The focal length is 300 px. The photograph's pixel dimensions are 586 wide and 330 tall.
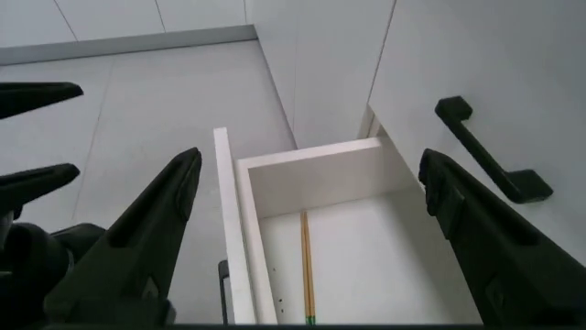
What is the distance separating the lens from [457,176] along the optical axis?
0.104 metres

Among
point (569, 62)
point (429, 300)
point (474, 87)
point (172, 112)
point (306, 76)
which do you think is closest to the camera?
point (569, 62)

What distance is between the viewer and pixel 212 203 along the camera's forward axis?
914 millimetres

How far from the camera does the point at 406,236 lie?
451mm

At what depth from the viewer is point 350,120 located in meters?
0.506

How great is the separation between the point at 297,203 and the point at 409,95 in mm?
234

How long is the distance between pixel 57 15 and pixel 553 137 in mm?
1752

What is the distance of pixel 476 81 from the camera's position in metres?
0.231

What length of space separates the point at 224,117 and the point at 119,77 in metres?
0.633

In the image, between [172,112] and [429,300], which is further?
[172,112]

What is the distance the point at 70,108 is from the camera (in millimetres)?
1256

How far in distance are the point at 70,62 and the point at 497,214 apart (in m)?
1.915

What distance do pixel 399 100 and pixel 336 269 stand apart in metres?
0.246

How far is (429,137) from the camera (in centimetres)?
30.0

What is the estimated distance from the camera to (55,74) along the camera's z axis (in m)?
1.440

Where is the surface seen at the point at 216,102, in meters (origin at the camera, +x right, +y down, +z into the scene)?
(-0.304, -0.258, 1.221)

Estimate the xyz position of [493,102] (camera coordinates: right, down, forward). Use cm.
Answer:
(15.0, -4.7, 21.9)

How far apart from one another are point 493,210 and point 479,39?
188 millimetres

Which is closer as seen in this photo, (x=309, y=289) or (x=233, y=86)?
(x=309, y=289)

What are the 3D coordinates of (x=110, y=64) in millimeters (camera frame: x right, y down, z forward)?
(-891, -498, 1464)

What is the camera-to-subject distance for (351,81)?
1.569ft

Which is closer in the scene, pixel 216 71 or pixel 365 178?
pixel 365 178

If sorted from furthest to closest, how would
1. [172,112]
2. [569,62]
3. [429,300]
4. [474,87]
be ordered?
[172,112] → [429,300] → [474,87] → [569,62]
